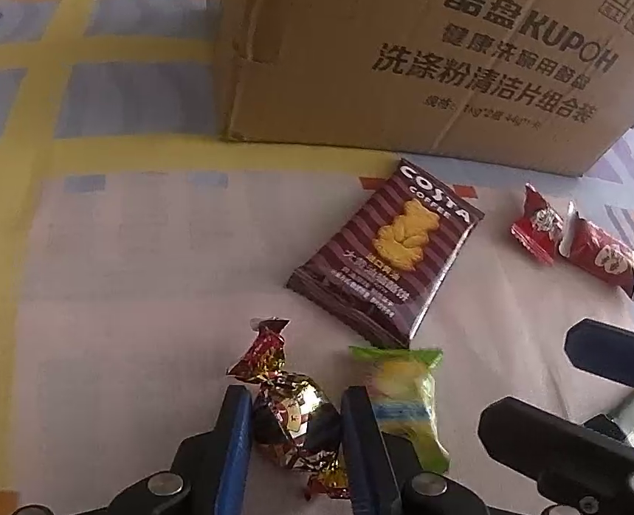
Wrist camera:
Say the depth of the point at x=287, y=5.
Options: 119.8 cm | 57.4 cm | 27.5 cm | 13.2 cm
13.2 cm
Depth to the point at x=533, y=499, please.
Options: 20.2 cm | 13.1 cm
13.1 cm
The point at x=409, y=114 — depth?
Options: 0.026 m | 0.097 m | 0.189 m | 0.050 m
0.189 m
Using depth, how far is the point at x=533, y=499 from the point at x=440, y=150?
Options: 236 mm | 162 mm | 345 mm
162 mm
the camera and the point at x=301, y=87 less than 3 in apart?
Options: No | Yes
No
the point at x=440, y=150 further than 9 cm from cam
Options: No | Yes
Yes
